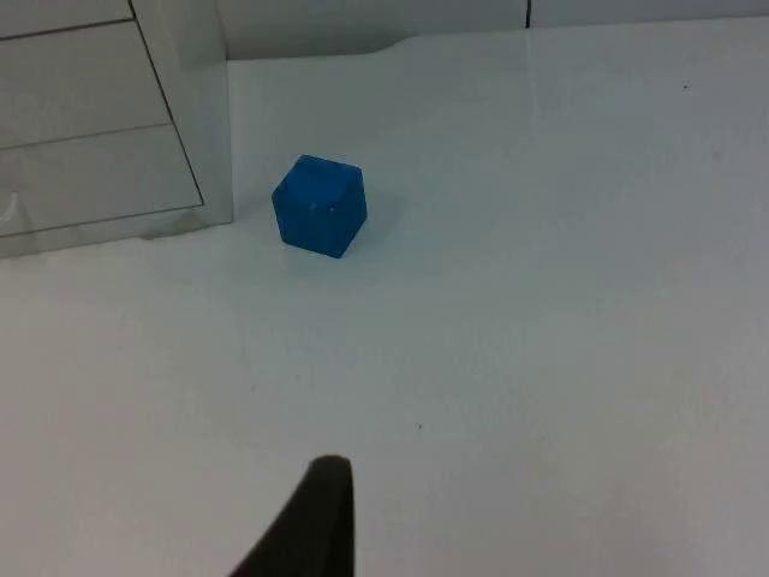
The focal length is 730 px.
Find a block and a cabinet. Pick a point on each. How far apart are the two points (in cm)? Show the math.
Block: pixel (319, 203), depth ~ 50.3 cm
Cabinet: pixel (96, 122), depth ~ 48.1 cm
Offset in the image plane ~ 15.1 cm
Depth offset = 50.3 - 48.1 = 2.2 cm
Total distance = sqrt(offset in the image plane**2 + depth offset**2) = sqrt(15.1**2 + 2.2**2) = 15.3 cm
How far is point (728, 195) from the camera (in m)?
0.548
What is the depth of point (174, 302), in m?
0.521
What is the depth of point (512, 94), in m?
0.652
